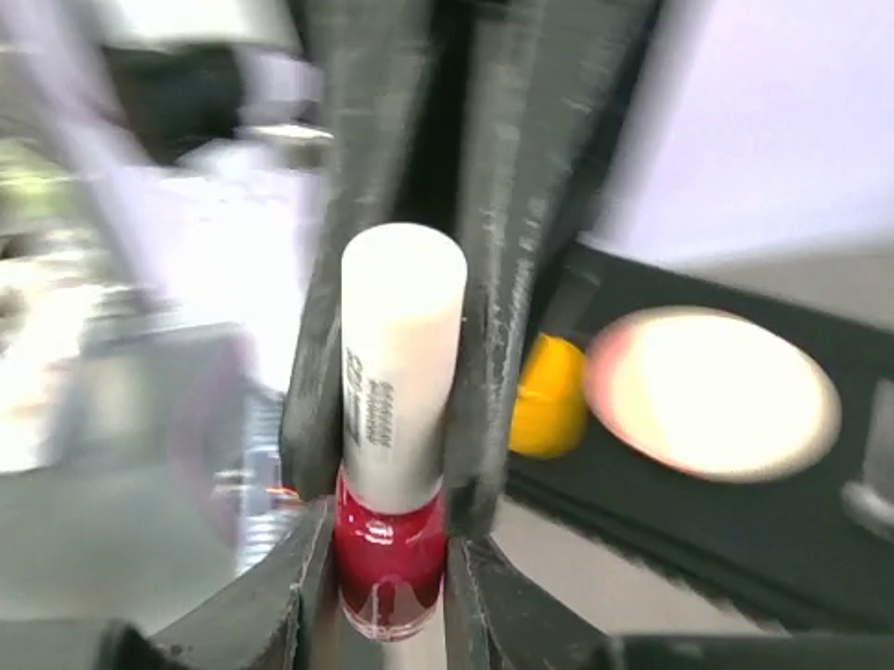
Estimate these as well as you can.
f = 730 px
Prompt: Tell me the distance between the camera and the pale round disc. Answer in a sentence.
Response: That's 0.701 metres.

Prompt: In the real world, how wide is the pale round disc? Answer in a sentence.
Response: That'd be about 0.239 metres.

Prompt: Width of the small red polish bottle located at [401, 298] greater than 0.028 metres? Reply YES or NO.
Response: NO

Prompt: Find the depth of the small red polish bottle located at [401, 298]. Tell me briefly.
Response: Somewhere near 0.088 metres.

